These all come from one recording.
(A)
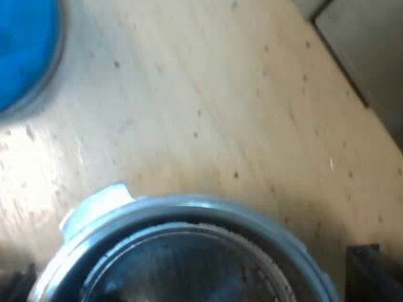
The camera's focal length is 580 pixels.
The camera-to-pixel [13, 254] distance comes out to 0.140 meters.
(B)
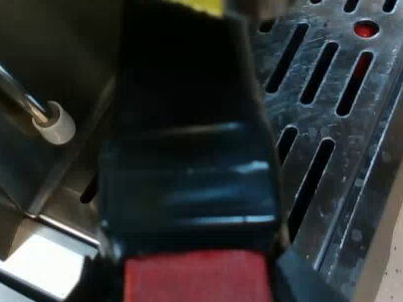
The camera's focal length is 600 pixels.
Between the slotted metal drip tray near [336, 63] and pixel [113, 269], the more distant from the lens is the slotted metal drip tray near [336, 63].
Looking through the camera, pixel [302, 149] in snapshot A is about 0.139 meters away.
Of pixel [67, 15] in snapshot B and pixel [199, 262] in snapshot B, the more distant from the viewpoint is pixel [67, 15] in snapshot B.
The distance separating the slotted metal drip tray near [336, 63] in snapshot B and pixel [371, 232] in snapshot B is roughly 0.079 meters.
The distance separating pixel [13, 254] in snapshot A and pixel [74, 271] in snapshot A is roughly 0.046 meters.
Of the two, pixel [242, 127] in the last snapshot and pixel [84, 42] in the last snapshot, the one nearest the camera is pixel [242, 127] in the last snapshot.
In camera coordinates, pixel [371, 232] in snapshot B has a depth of 0.233 meters.
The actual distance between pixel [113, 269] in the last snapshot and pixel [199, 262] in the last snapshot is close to 0.014 meters.
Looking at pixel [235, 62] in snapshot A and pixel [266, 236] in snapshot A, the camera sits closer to pixel [266, 236] in snapshot A.
